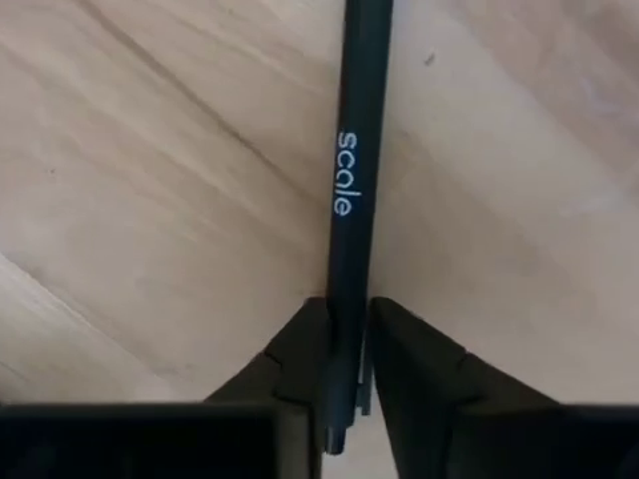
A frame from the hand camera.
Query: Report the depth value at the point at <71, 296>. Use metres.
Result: 0.099
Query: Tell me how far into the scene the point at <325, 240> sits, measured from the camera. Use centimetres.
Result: 9.6
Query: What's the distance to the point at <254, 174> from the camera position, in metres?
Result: 0.092
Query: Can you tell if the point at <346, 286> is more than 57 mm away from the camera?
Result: yes
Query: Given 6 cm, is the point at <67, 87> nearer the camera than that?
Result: no
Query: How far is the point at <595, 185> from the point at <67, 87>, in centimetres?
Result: 11.4
